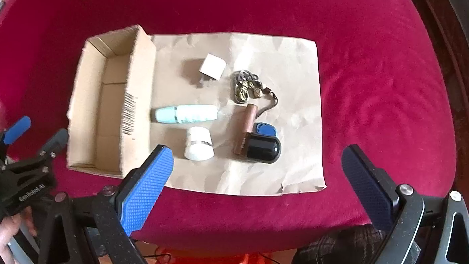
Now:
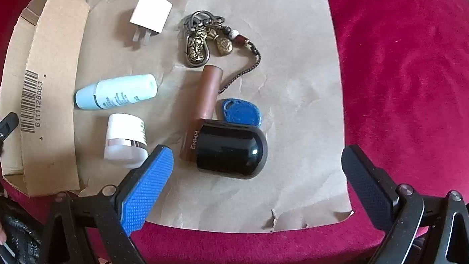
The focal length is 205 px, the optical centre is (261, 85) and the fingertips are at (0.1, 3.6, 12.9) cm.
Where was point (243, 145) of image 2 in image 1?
[269, 146]
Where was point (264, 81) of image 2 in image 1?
[279, 114]
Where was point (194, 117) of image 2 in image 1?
[242, 131]
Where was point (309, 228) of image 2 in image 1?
[302, 193]
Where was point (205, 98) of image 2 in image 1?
[248, 122]
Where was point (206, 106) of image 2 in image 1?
[249, 126]
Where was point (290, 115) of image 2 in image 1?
[292, 132]
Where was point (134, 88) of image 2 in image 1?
[204, 113]
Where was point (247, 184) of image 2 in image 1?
[269, 169]
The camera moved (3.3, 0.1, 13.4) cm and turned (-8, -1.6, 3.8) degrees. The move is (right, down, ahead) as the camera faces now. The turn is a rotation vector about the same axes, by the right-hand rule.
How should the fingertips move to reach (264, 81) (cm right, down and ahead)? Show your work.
In image 1: (279, 114)
Lens distortion: small
With the camera's turn undone = (279, 114) rotated by (8, 1.6, -3.8) degrees = (286, 84)
Parallax in x = 286 − 264 = 22 px
Pixels from centre = 286 − 261 = 25 px
Depth = (focal length × move right − pixels from centre × move ahead) / parallax = (205 × 3.3 − 25 × 13.4) / 22 = (676.5 − 335) / 22 = 341.5 / 22 = 15.5 cm
Right of the camera = (x − centre x) × depth / focal length = (264 − 261) × 15.5 / 205 = 0.2 cm
Down from the camera = (y − centre y) × depth / focal length = (81 − 85) × 15.5 / 205 = -0.3 cm
From the fingertips = (right, down, depth) − fingertips = (0.2, -0.3, 15.5) − (0.1, 3.6, 12.9) = (0.1, -3.9, 2.6) cm
Between the fingers? no
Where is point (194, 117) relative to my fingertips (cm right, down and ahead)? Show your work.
In image 1: (242, 131)
Lens distortion: small
With the camera's turn undone = (242, 131) rotated by (8, 1.6, -3.8) degrees = (250, 103)
Parallax in x = 250 − 194 = 56 px
Pixels from centre = 250 − 261 = -11 px
Depth = (focal length × move right − pixels from centre × move ahead) / parallax = (205 × 3.3 − (-11) × 13.4) / 56 = (676.5 − (-147.4)) / 56 = 823.9 / 56 = 14.7 cm
Right of the camera ≈ -5.1 cm
Down from the camera ≈ 2.4 cm
From the fingertips = (right, down, depth) − fingertips = (-5.1, 2.4, 14.7) − (0.1, 3.6, 12.9) = (-5.2, -1.2, 1.8) cm
Between the fingers? no
